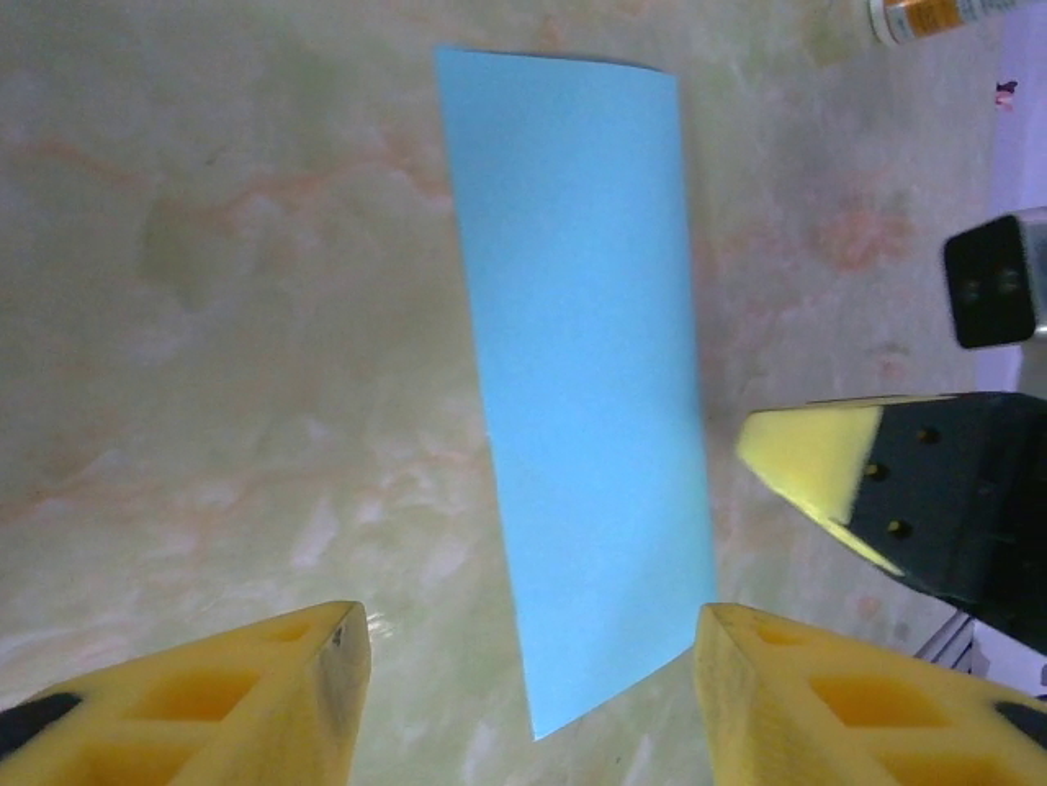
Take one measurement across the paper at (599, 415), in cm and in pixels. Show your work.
True size ≈ 20.8 cm
Edge pixels: (554, 60), (634, 682)
Size in pixels = √((634 - 554)² + (682 - 60)²) = 627 px
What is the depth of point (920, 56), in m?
0.412
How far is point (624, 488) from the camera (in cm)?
22.0
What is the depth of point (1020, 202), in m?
0.597
